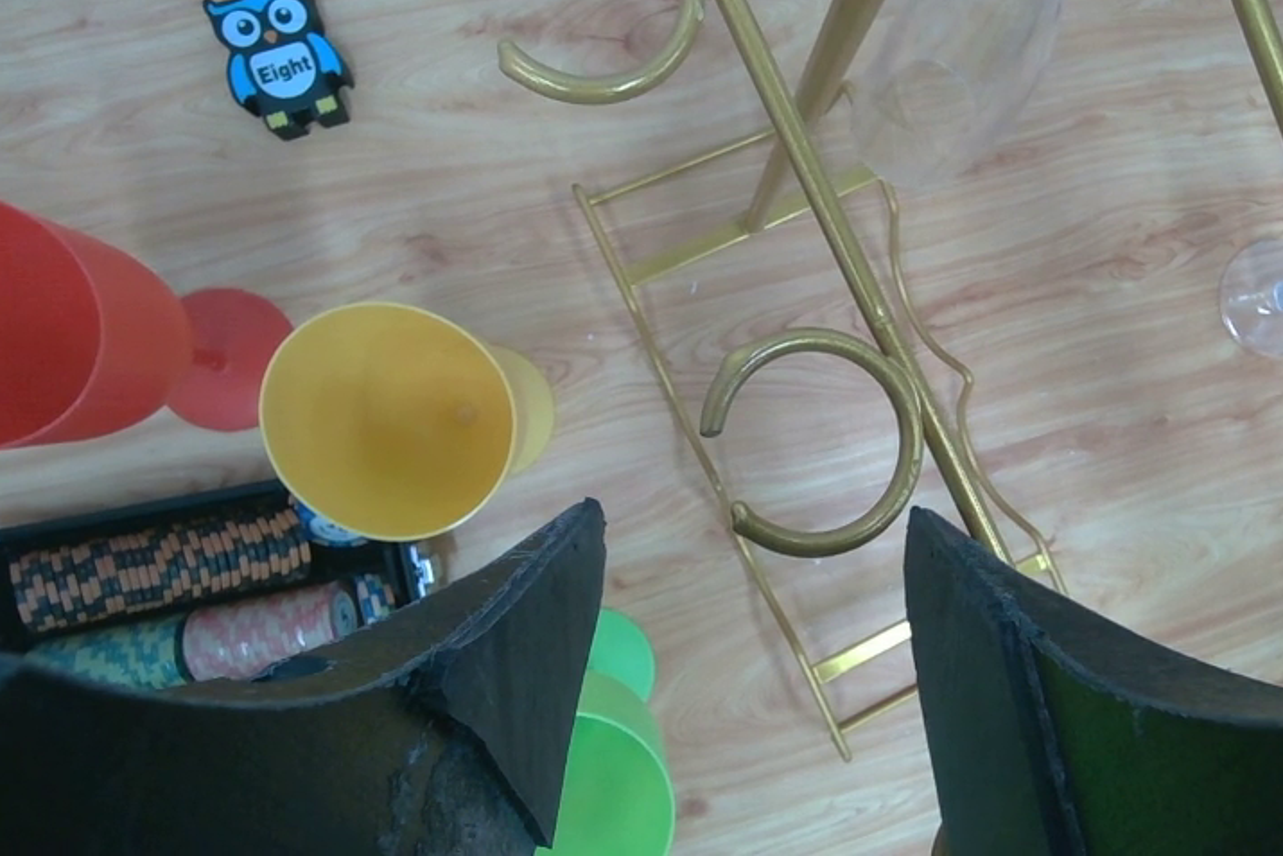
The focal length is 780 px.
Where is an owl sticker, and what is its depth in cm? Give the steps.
Position in the image: (280, 63)
Edges: (227, 76), (331, 43)
Span in the image = √((331 − 227)² + (76 − 43)²) = 109 px
Actual span ≈ 5.4 cm
Distance = focal length × actual span ÷ span in the image = 780 × 5.4 ÷ 109 = 38.6 cm
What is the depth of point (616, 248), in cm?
43.5
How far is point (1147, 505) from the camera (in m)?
0.490
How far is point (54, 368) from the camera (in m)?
0.311
